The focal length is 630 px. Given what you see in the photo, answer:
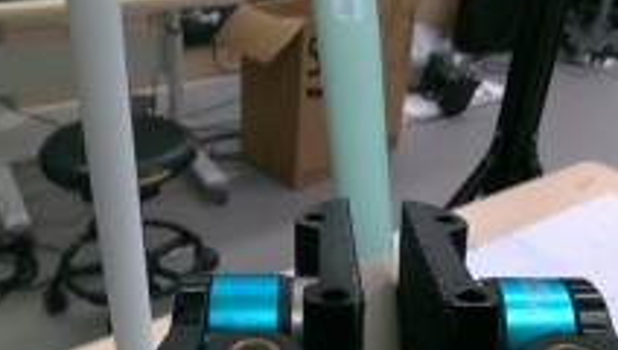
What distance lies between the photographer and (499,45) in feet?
10.94

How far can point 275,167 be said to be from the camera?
206.5 centimetres

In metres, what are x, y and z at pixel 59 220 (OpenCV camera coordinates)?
(-0.725, 0.134, 1.835)

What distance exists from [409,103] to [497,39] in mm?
960

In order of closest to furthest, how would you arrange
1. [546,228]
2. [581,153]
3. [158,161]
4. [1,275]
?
[546,228], [158,161], [1,275], [581,153]

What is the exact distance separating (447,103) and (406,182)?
2.042ft

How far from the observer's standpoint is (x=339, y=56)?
143mm

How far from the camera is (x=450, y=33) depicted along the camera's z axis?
3426mm

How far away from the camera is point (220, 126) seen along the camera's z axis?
2.45 meters

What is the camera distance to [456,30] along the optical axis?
130.62 inches

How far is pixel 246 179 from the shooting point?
2.09 m

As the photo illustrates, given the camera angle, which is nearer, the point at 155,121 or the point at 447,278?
the point at 447,278

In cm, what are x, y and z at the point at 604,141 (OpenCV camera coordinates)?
(116.4, -12.9, 248.2)

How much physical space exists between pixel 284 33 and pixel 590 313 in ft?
5.78

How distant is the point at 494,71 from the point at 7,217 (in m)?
2.33

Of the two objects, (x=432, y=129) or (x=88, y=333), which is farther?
(x=432, y=129)

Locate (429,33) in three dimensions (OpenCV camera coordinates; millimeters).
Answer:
(542, -627, 2872)

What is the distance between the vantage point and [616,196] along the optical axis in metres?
0.81

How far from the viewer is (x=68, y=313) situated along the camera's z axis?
4.901ft

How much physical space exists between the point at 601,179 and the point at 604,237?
0.17 m

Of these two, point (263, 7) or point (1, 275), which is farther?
point (263, 7)

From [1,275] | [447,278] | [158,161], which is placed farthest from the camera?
[1,275]

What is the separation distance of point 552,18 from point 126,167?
1476 mm
